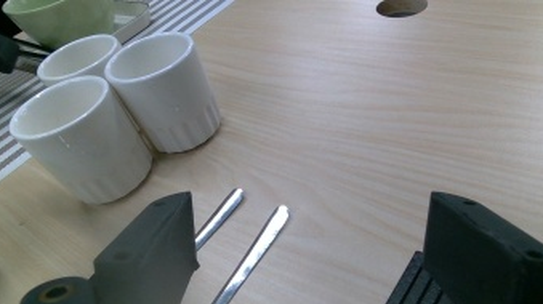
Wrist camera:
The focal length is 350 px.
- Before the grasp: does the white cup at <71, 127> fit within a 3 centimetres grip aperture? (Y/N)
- N
